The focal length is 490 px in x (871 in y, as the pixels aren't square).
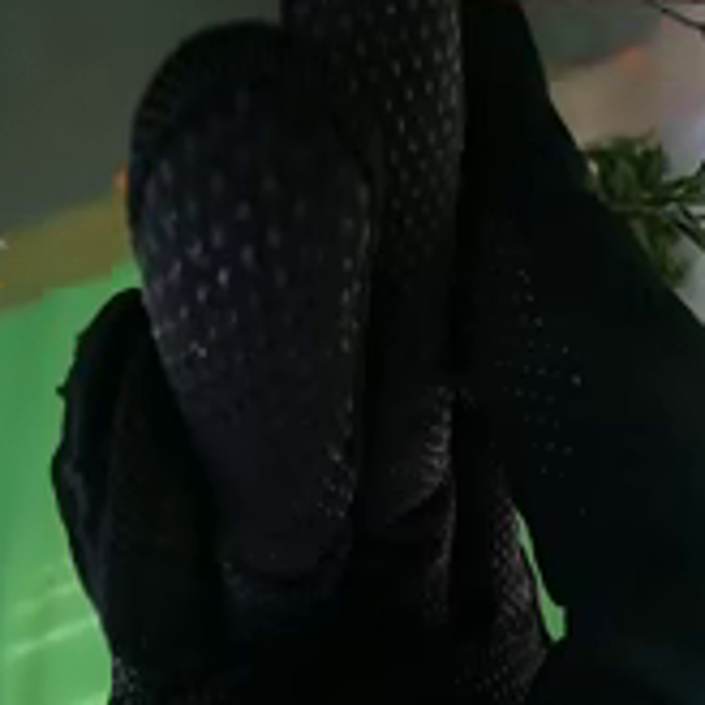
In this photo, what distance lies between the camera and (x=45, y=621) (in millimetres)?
1151

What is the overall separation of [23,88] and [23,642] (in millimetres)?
1263

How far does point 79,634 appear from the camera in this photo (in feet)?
3.834

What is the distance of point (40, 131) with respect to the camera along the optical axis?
7.96 inches

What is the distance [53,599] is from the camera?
1.158 metres

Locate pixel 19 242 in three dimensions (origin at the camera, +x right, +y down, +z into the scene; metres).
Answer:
(-0.203, -0.038, 0.282)

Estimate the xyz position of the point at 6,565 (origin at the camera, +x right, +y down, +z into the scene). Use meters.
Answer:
(-0.852, 0.295, 1.135)

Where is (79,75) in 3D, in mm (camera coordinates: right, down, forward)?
(-107, -61, 183)

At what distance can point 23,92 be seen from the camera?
0.179 m

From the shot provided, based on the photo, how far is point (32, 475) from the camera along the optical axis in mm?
1159

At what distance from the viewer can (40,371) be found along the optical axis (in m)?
1.178

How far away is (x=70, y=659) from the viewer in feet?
3.812

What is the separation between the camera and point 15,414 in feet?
3.800

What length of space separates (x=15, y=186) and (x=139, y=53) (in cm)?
9.8
